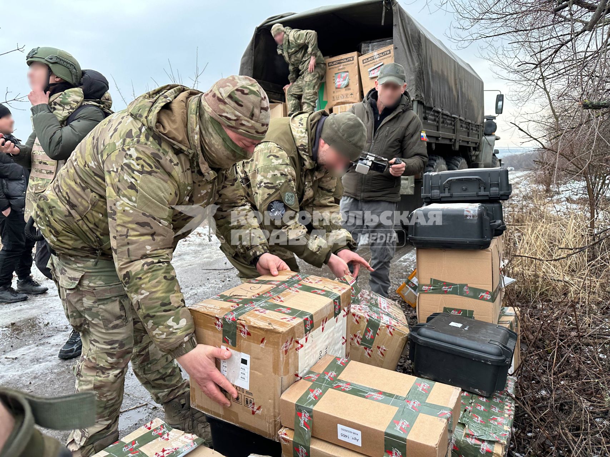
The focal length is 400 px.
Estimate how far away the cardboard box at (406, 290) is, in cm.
345.3
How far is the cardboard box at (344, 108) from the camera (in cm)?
530.1
